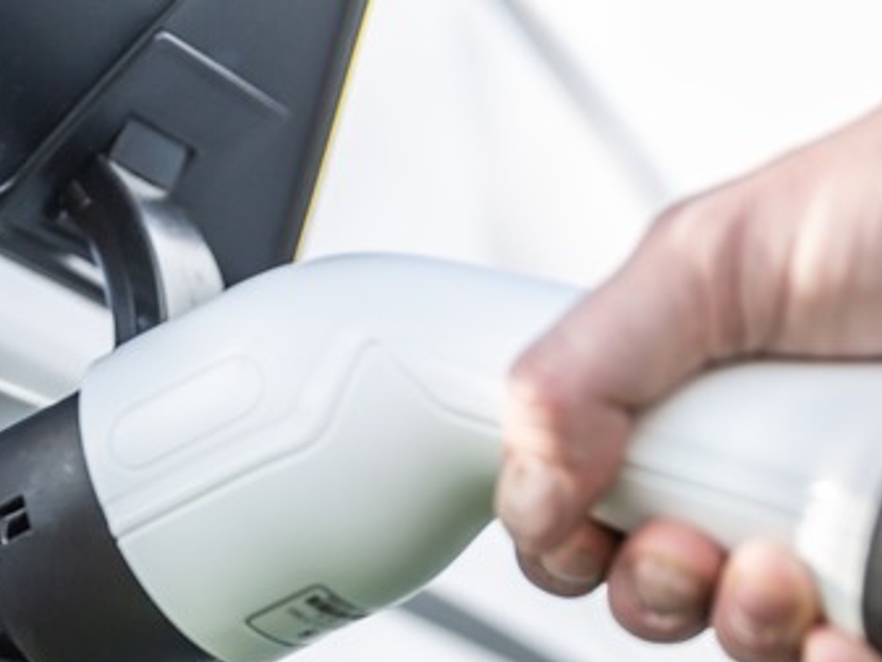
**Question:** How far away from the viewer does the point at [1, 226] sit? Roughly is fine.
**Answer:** 102 cm

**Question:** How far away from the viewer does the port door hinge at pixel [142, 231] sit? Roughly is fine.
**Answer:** 100 cm

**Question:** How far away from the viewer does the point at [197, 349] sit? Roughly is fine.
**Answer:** 91 cm

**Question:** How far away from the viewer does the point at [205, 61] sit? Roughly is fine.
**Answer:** 100 cm

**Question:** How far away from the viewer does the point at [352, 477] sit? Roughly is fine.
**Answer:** 88 cm

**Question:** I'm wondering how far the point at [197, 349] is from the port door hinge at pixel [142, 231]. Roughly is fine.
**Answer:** 10 cm

